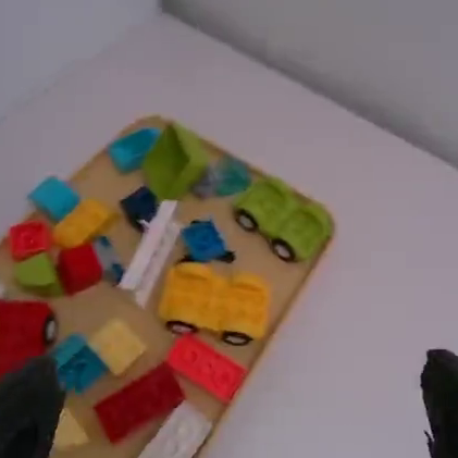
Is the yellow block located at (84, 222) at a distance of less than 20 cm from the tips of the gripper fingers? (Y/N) N
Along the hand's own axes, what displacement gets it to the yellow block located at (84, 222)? 15.3 cm left, 11.0 cm down and 29.9 cm forward
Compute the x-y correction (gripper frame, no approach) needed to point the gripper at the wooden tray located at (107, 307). 12.4 cm left and 17.1 cm down
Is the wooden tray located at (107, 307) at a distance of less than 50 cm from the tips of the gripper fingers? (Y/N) Y
